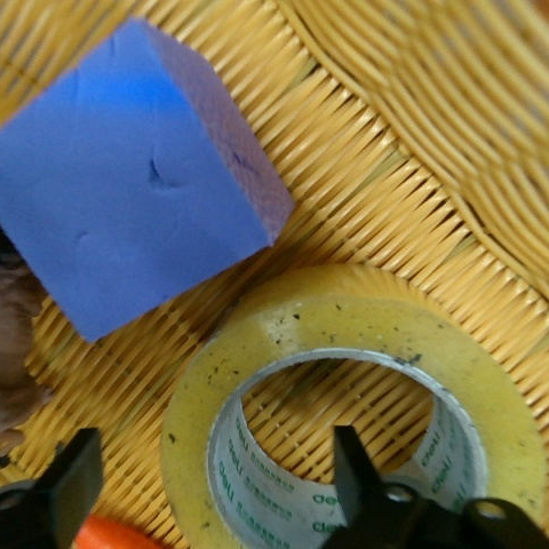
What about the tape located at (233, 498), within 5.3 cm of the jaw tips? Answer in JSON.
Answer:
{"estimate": true}
